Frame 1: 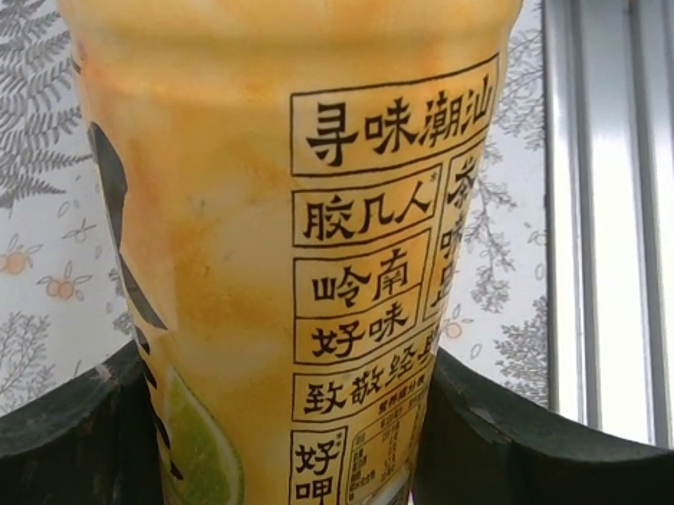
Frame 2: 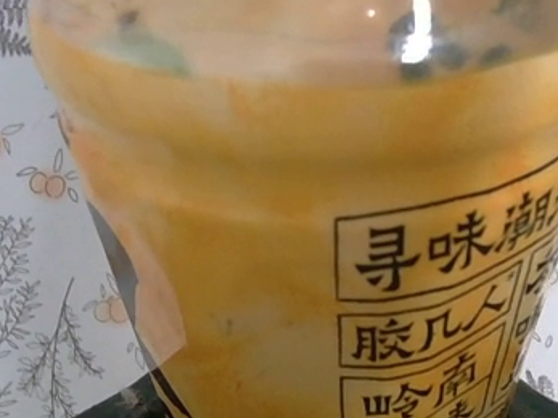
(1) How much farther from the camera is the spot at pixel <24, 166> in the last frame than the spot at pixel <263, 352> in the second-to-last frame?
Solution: 21.4 centimeters.
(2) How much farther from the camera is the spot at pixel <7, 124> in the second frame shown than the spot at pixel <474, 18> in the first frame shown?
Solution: 23.1 centimeters.
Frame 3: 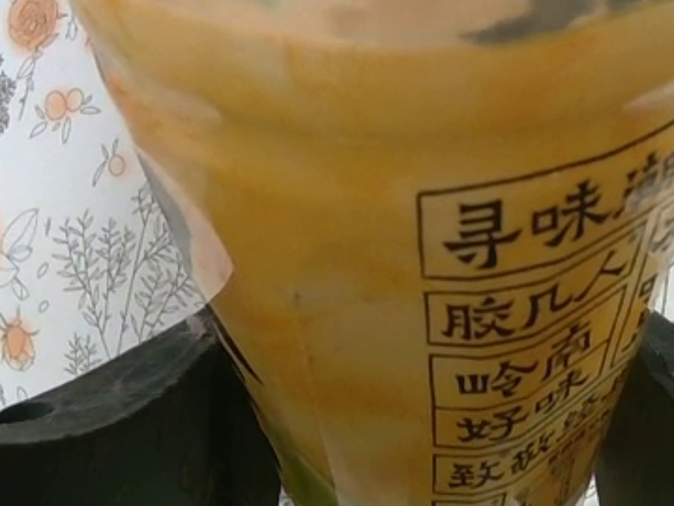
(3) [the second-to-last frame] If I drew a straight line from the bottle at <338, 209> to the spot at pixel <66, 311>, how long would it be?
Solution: 23.8 centimeters.
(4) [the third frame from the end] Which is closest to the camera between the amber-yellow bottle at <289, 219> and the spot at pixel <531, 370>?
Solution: The amber-yellow bottle at <289, 219>.
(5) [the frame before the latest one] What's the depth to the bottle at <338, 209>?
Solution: 6.0 centimeters.
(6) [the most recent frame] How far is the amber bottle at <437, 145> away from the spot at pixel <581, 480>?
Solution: 7.8 centimeters.
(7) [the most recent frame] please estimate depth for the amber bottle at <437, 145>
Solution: 5.1 centimeters.
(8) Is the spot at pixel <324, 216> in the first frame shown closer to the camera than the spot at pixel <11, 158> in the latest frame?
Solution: Yes.
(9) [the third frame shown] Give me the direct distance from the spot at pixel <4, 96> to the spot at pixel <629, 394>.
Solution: 32.2 centimeters.
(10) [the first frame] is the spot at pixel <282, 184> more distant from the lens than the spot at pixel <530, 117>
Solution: No.
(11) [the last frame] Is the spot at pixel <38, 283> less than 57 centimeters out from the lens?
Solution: Yes.
